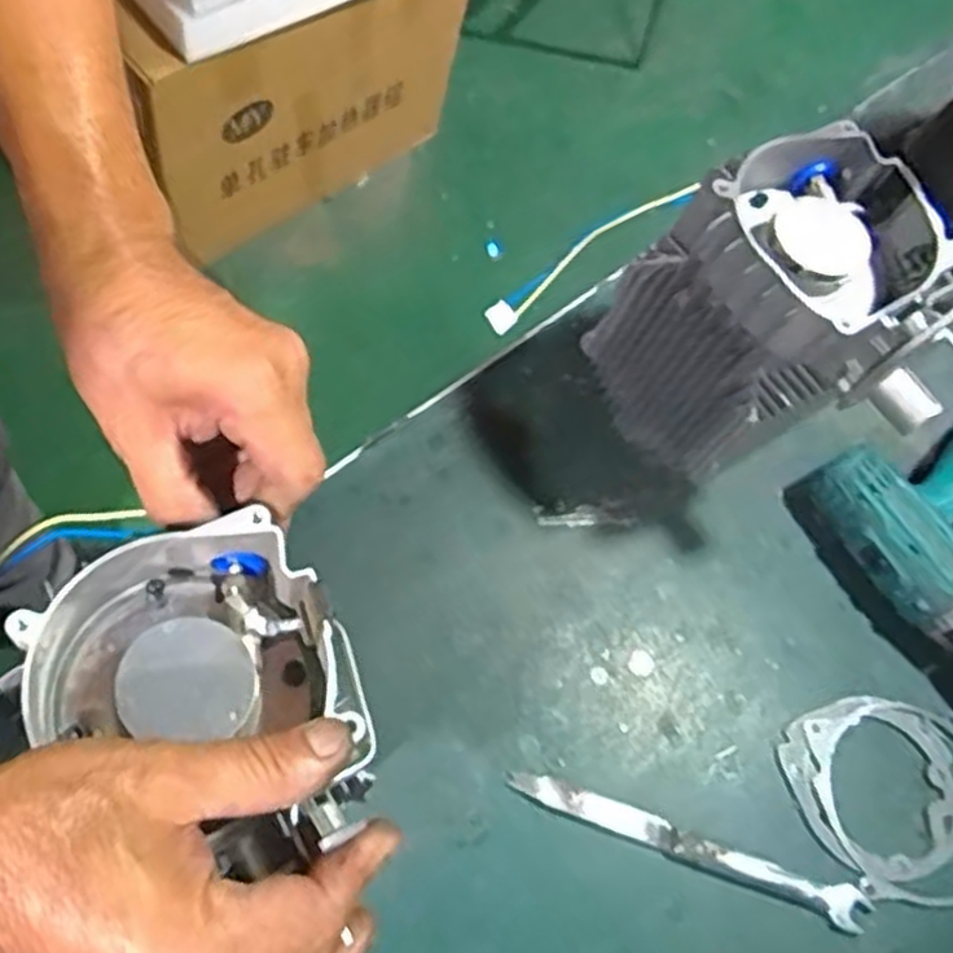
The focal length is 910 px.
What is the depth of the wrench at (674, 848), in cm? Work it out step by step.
Edges: (518, 772), (861, 913)
Actual span across the view ≈ 21.1 cm
Apparent span = √((861 - 518)² + (913 - 772)²) = 371 px
Distance from the camera = focal length · actual span / apparent span = 910 · 21.1 / 371 = 51.8 cm
